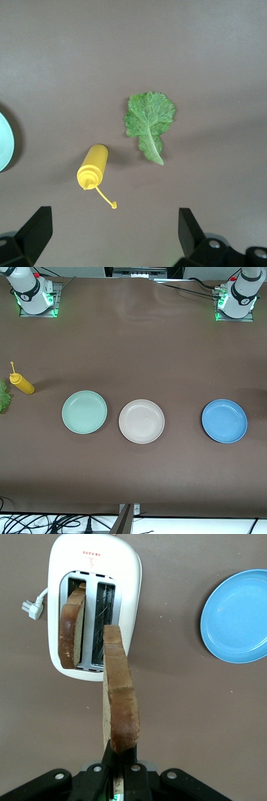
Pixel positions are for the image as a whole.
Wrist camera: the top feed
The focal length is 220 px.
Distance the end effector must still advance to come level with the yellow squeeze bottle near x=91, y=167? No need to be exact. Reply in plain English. Depth-wise, along the approach, the yellow squeeze bottle near x=91, y=167 lies in front of the fingers by 0.23 meters.
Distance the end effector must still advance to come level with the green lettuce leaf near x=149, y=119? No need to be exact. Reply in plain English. Depth-wise, along the approach, the green lettuce leaf near x=149, y=119 lies in front of the fingers by 0.34 meters.
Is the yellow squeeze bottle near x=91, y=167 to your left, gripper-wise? Yes
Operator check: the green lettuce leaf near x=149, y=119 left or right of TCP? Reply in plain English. With respect to the fingers, the green lettuce leaf near x=149, y=119 is located on the right.
